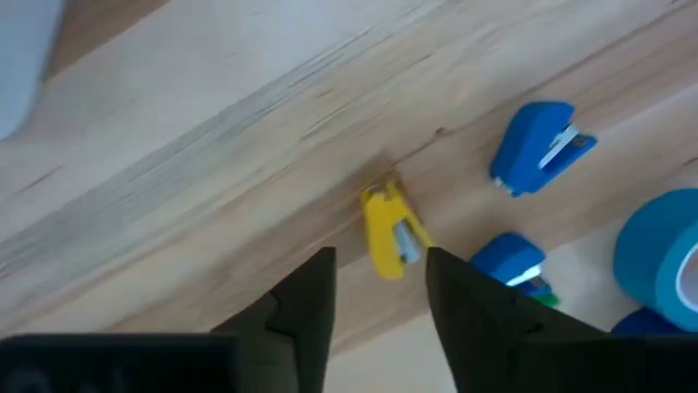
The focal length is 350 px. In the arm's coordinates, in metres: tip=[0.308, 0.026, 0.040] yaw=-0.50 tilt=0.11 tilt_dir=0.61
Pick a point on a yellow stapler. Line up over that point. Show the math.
Yellow stapler: at (396, 233)
Where the gripper would land: (371, 224)
Gap right in the image ~ 0.010 m
Gap up in the image ~ -0.005 m
Image right, in the arm's axes = (cos(yaw), sin(yaw)) = (cos(-0.50), sin(-0.50)) = (0.878, -0.479)
Image up, in the arm's axes = (-sin(yaw), cos(yaw)) = (0.479, 0.878)
Move = gap right * image right + gap up * image up = 0.010 * (0.878, -0.479) + (-0.005) * (0.479, 0.878) = (0.006, -0.009) m
Target = tip + move = (0.308, 0.026) + (0.006, -0.009) = (0.314, 0.017) m
Distance to move = sqrt(0.006**2 + (-0.009)**2) = 0.011 m
Lined up already (within 0.02 m)? 0.011 < 0.02, so yes
